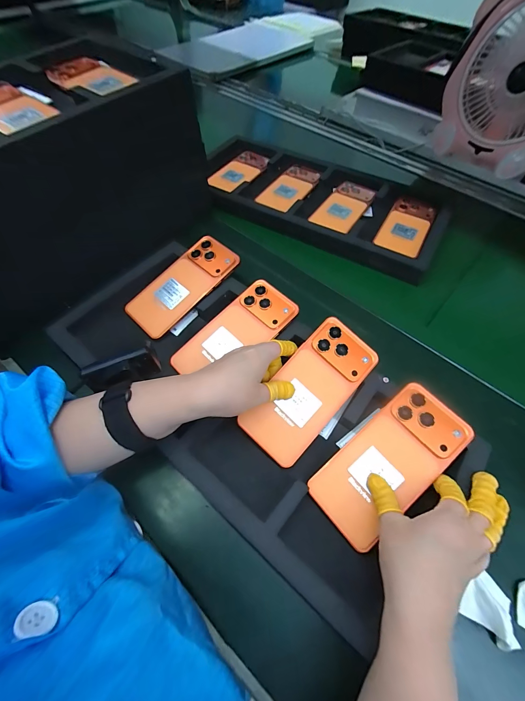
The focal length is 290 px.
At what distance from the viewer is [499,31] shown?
49.6 cm

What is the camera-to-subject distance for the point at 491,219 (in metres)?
0.62

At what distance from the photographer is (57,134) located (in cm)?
30.9

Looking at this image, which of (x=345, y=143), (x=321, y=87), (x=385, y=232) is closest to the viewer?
(x=385, y=232)

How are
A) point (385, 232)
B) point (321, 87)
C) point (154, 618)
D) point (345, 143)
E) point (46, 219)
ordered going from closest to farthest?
point (154, 618)
point (46, 219)
point (385, 232)
point (345, 143)
point (321, 87)

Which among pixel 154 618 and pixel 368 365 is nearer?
pixel 154 618

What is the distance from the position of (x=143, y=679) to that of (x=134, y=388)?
0.615 ft

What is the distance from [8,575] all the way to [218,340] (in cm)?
25.9

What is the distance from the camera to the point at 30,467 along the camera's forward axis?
0.719 ft

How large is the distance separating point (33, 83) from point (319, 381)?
54.0 cm

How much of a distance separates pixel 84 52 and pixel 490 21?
25.76 inches

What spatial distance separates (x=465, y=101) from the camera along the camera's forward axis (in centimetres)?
59.1

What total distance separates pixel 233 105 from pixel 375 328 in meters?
0.85

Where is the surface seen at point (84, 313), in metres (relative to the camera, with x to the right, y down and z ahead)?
(-0.237, -0.050, 0.385)

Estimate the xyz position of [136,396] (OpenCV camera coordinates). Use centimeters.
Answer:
(-11.2, 4.1, 25.9)

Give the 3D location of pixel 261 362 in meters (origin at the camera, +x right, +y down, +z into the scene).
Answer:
(-0.001, 0.011, 0.281)

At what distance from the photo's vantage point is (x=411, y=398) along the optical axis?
306 mm

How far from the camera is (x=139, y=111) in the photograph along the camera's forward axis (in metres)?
0.34

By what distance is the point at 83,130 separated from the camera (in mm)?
316

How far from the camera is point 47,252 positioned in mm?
387

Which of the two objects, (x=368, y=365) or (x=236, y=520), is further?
(x=368, y=365)

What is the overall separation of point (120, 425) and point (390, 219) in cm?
53.8

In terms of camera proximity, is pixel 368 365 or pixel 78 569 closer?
pixel 78 569
